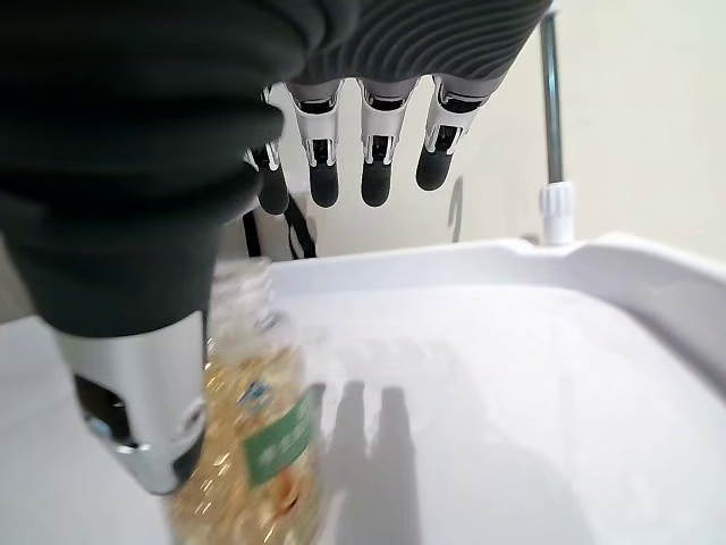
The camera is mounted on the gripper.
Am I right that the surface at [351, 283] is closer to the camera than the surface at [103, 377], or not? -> No
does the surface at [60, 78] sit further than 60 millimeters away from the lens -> No
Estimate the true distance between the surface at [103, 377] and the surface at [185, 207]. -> It's about 28 millimeters.
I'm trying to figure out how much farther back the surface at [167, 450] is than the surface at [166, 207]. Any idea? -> The surface at [167, 450] sits 20 millimeters further back.
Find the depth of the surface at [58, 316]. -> 43 millimeters, roughly.
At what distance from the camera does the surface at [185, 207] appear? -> It's roughly 40 millimeters from the lens.
